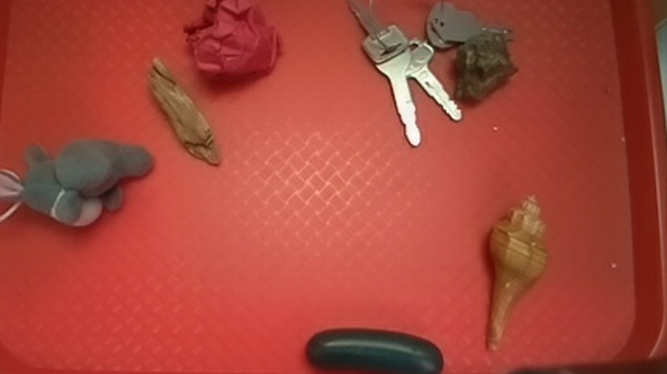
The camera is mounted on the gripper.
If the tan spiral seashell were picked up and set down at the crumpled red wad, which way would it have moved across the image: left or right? Left
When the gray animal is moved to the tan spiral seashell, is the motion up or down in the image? Down
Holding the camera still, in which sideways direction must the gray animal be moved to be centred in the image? Right
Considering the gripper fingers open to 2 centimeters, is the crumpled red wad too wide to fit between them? Yes
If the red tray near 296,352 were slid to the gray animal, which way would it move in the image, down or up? Up
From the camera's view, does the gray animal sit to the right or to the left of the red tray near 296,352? Left
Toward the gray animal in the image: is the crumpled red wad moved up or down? Down
